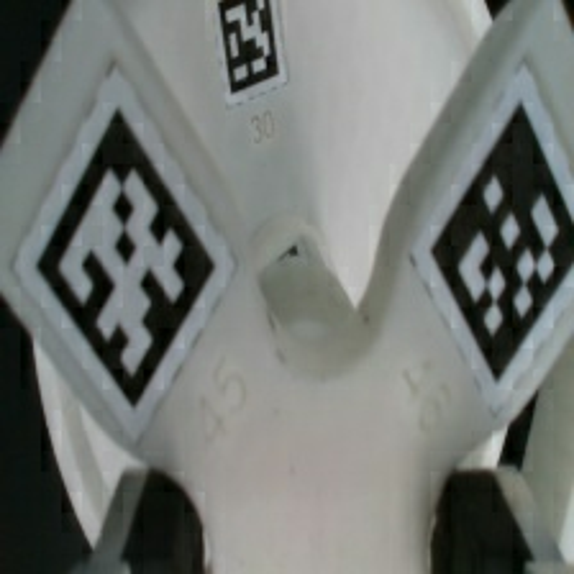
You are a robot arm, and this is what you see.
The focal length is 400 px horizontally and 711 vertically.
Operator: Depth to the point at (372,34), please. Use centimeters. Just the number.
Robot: 16.6
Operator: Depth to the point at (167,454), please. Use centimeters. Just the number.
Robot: 7.1
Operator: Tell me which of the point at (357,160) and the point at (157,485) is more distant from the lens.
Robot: point at (357,160)
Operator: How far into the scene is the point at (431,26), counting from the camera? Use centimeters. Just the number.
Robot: 16.7
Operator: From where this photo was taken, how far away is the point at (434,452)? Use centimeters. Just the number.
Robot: 7.4
